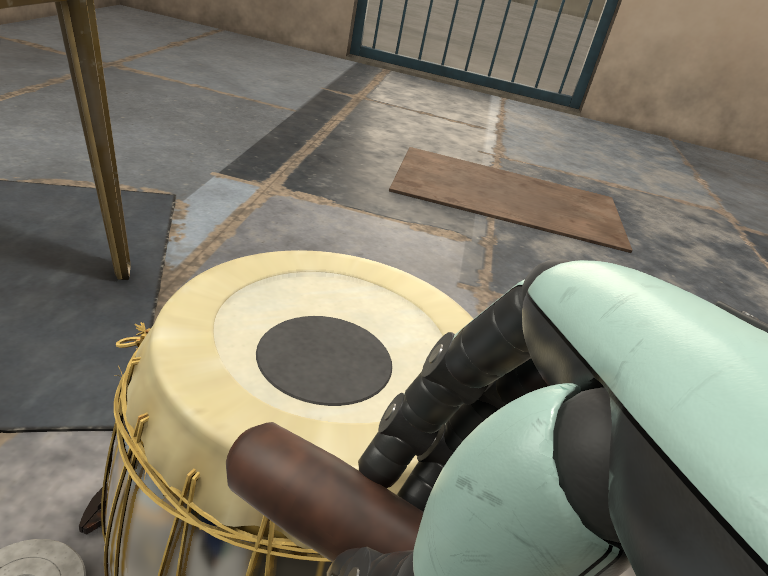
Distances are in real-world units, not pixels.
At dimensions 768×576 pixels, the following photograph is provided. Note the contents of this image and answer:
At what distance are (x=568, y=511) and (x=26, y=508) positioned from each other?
2.056 ft

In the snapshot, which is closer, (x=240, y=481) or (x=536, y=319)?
(x=536, y=319)

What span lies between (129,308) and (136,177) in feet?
1.471

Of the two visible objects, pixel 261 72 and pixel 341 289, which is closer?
pixel 341 289

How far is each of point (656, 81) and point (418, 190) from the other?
1395 millimetres

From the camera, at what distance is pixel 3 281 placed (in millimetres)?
828

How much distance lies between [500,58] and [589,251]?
227.7 cm

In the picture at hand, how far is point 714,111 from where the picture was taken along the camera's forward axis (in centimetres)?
225.8

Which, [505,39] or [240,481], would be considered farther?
[505,39]

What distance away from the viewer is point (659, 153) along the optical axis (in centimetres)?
211.0

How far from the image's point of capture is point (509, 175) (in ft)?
5.197

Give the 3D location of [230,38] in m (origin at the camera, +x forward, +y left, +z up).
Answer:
(2.336, 0.601, 0.976)

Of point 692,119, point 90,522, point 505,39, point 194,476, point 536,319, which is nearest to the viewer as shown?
point 536,319

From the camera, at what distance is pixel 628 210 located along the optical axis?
1.559 meters

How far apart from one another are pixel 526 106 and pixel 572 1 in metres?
4.734

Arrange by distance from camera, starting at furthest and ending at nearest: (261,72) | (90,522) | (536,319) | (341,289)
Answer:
(261,72), (90,522), (341,289), (536,319)

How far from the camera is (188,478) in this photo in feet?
0.995

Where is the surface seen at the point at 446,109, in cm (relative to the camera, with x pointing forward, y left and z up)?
(206.0, -21.6, 61.6)

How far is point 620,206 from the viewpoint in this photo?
1573mm

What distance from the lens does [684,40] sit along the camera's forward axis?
7.086 ft

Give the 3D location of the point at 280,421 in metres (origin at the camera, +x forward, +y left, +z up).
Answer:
(0.314, 0.054, -0.070)

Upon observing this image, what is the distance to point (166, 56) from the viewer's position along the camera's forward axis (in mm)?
1949

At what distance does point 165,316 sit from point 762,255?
1539 millimetres
